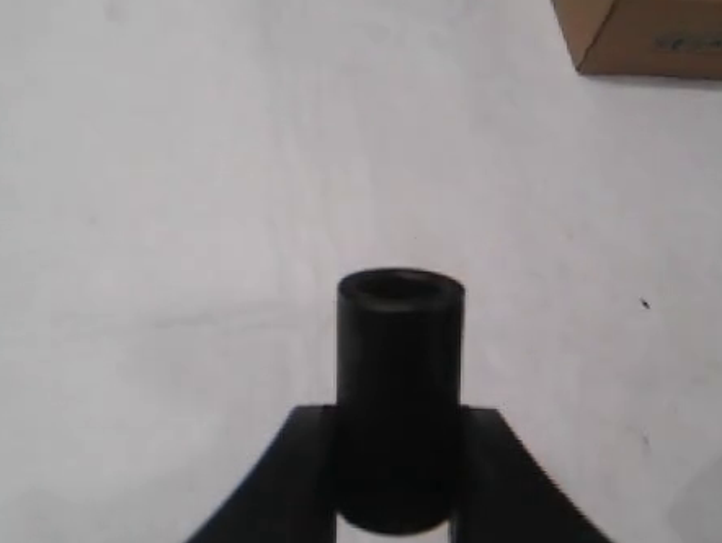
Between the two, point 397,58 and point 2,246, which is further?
point 397,58

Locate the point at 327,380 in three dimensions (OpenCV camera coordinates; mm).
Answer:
(-12, 39, 289)

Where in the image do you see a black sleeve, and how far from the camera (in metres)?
(399, 390), 0.110 metres

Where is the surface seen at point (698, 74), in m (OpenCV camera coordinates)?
(0.171, -0.100, 0.403)

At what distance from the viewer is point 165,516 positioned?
0.257 metres

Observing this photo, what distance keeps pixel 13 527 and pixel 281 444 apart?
0.180m

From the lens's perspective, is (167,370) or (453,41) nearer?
(167,370)

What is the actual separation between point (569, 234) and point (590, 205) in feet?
0.069

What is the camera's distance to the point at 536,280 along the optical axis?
1.071ft

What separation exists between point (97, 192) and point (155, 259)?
37 millimetres

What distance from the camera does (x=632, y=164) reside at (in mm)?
370

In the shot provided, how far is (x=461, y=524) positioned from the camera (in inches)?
4.19

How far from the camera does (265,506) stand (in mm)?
87

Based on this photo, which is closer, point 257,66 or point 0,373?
point 0,373

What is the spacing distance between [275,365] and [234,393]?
0.017m

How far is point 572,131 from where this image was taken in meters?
0.372

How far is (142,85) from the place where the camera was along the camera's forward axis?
0.338 meters

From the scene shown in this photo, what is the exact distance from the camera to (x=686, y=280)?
0.341m
